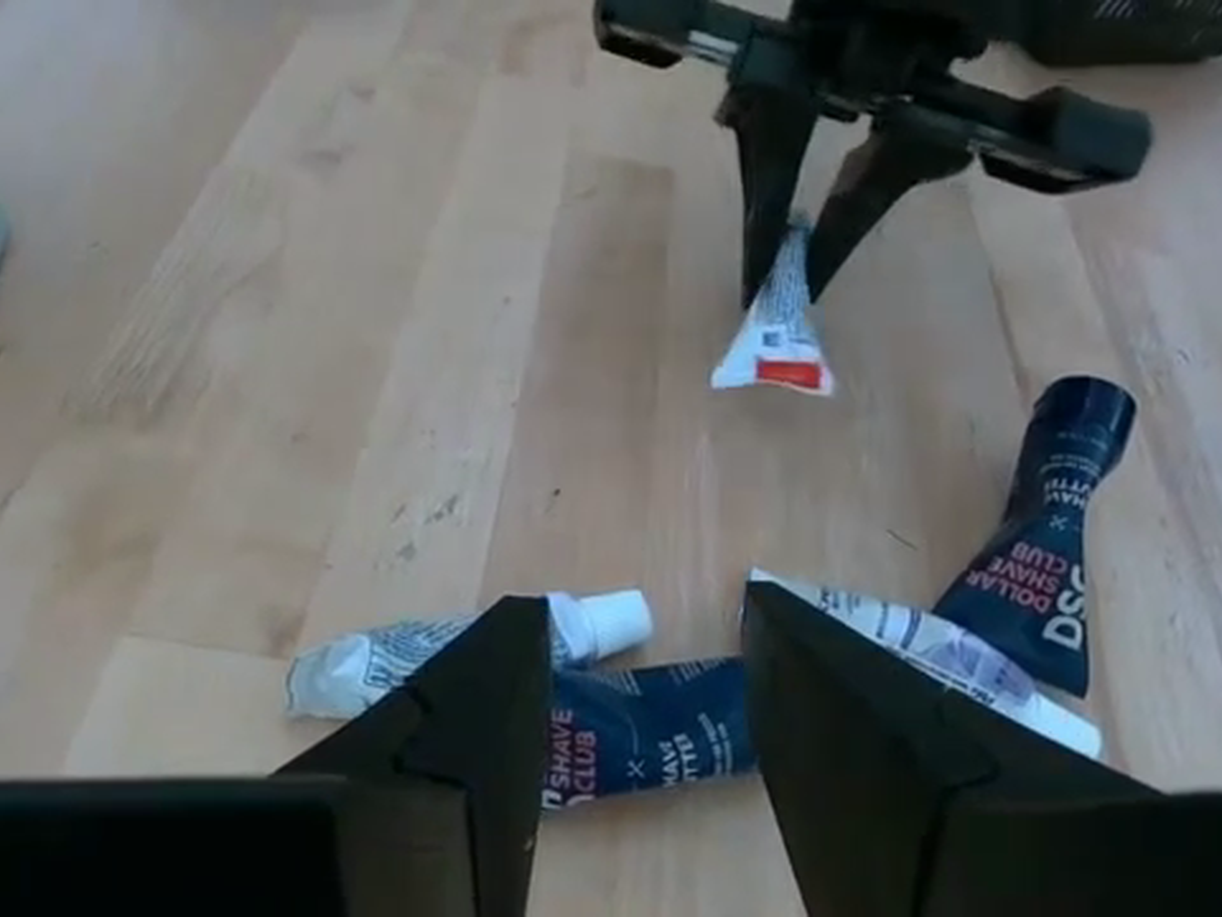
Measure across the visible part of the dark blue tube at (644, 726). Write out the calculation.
Physical size ≈ 2.9 cm
Edge pixels: (641, 672), (649, 789)
Apparent size = sqrt((649 - 641)^2 + (789 - 672)^2) = 117 px
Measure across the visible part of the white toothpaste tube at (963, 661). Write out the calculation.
Physical size ≈ 8.3 cm
Edge pixels: (822, 586), (1098, 733)
Apparent size = sqrt((1098 - 822)^2 + (733 - 586)^2) = 313 px
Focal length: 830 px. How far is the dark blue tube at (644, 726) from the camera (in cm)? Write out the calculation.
Distance = focal length * physical size / apparent size = 830 * 2.9 / 117 = 20.6 cm
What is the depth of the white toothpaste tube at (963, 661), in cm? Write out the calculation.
Distance = focal length * physical size / apparent size = 830 * 8.3 / 313 = 22.0 cm
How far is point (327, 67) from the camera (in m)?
0.388
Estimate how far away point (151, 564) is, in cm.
23.8
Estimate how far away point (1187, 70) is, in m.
0.488
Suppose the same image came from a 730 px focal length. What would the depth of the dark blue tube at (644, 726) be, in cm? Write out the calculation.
Distance = focal length * physical size / apparent size = 730 * 2.9 / 117 = 18.1 cm
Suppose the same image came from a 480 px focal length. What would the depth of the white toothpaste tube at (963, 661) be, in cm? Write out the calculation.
Distance = focal length * physical size / apparent size = 480 * 8.3 / 313 = 12.7 cm
